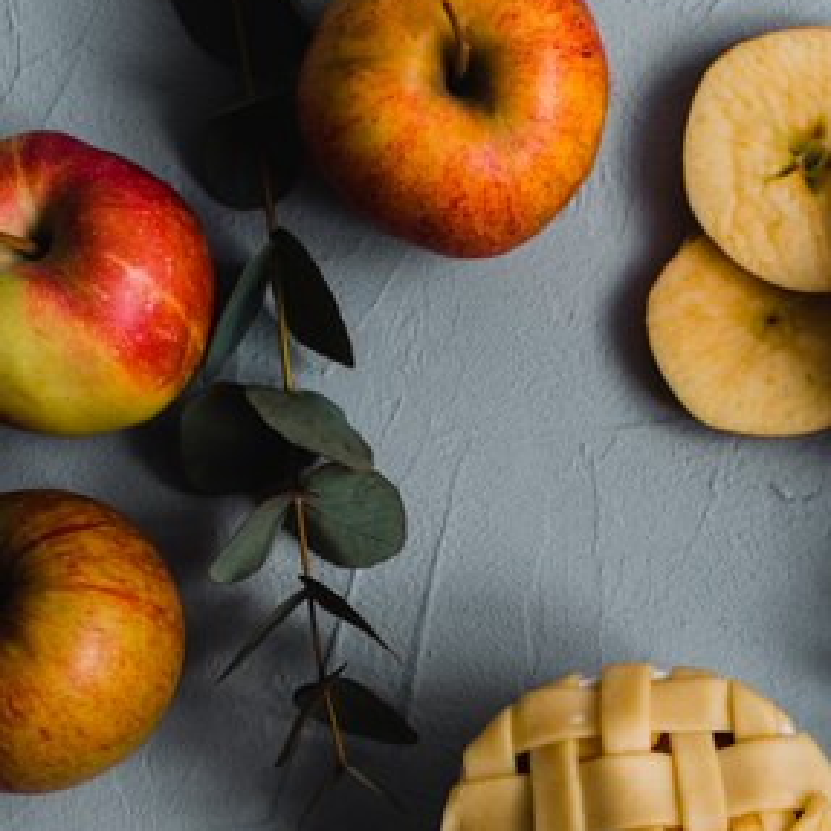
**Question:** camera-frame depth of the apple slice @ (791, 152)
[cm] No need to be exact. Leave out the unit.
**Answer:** 81

